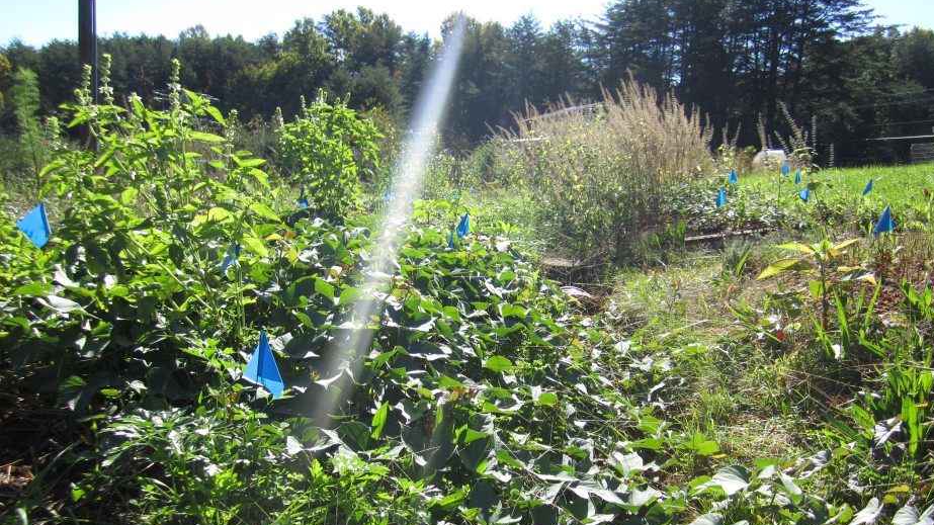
will need to grip the leafy green plant at (330, 155), how wide is it
Answer:
Around 1.5 feet
